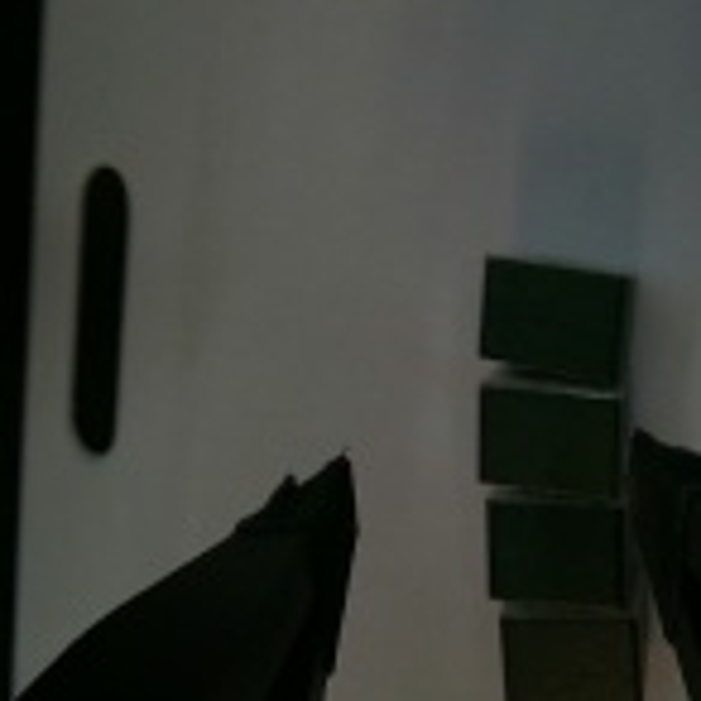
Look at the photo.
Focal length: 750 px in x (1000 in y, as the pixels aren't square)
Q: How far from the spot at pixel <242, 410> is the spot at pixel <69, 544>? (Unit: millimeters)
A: 92
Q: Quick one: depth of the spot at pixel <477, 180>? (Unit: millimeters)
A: 229
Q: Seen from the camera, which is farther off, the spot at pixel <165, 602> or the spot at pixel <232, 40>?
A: spot at pixel <232, 40>
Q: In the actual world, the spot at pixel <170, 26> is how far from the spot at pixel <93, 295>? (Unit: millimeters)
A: 79
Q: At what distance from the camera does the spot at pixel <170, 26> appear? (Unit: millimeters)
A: 273
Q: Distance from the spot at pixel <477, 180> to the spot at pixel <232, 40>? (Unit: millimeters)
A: 93
